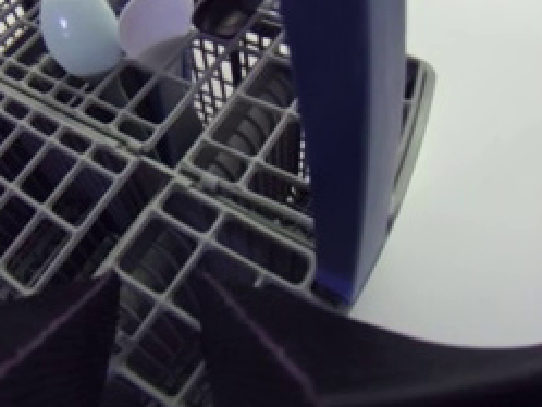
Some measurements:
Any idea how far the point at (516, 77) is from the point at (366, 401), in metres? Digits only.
0.323
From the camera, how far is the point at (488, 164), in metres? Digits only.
0.273
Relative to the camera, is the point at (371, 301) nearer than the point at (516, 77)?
yes
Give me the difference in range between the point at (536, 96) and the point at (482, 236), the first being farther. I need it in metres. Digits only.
0.043
